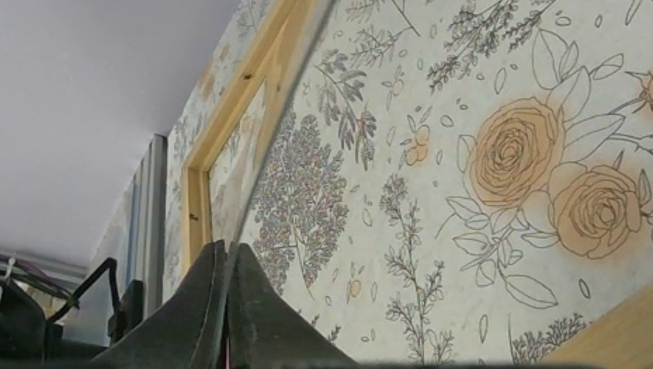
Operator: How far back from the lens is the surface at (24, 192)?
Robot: 75.6 centimeters
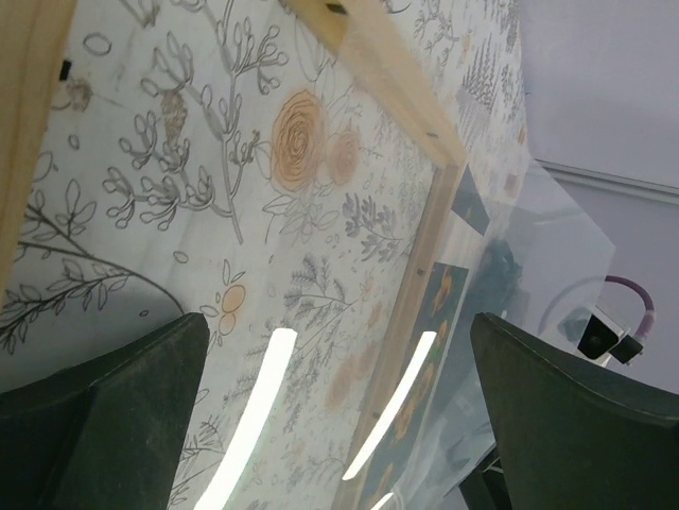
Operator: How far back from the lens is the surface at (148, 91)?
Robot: 11.4 centimeters
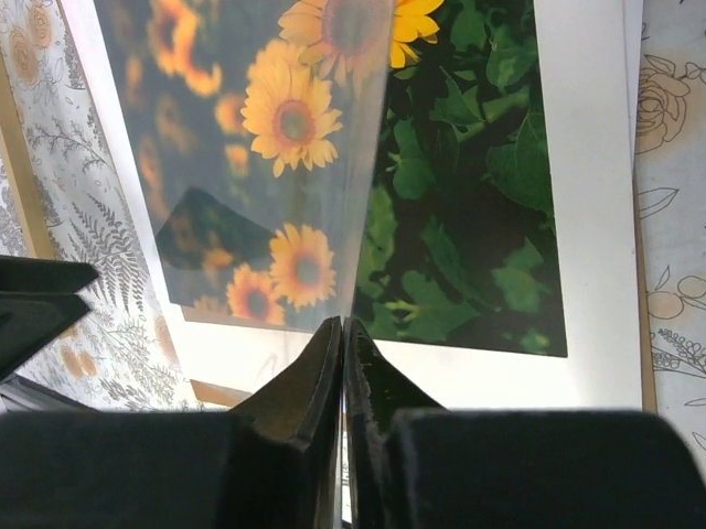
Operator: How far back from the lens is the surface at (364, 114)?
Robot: 20.4 centimeters
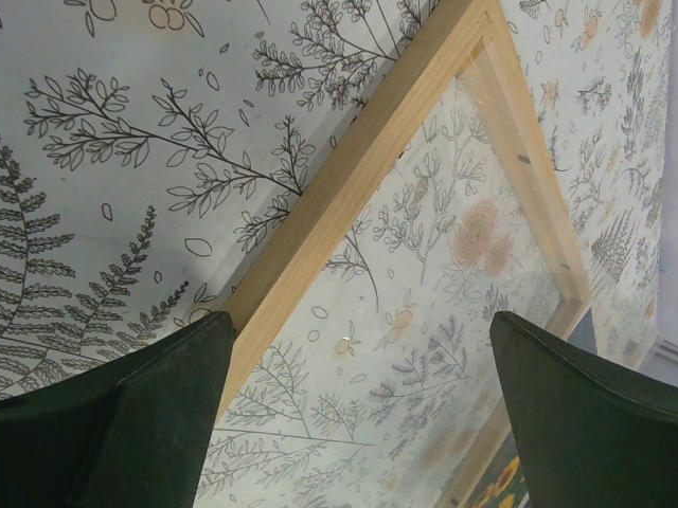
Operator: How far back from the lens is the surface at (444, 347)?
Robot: 28.6 centimeters
